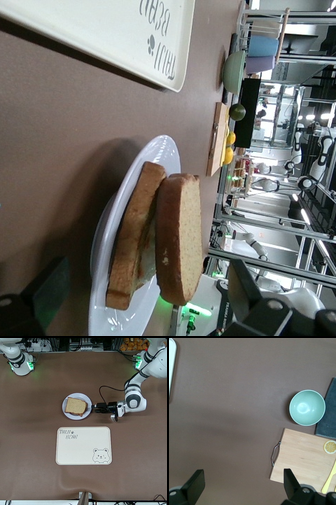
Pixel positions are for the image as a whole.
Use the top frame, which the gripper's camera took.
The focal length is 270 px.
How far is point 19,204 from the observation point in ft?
0.468

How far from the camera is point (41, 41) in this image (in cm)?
14.0

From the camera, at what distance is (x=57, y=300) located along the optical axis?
5.34 inches

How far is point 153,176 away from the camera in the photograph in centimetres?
21.9

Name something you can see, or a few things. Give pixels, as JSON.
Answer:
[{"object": "bright workshop hall", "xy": [332, 176]}]

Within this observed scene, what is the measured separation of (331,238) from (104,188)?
1.967 meters

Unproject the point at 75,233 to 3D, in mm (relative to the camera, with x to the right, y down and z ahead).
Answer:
(-68, 48, 198)

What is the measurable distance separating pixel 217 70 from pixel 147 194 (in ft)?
2.039

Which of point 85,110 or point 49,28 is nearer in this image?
point 49,28

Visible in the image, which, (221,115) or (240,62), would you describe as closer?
(240,62)

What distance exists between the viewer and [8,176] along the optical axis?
0.438ft

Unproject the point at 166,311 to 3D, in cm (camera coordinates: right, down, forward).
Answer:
(-0.4, 31.6, 59.1)

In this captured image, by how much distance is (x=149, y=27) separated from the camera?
264mm

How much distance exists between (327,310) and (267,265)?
1.394 m

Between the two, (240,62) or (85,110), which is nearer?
(85,110)

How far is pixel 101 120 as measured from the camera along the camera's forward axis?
210mm

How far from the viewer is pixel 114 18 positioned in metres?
0.201

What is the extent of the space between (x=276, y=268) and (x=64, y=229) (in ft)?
4.577
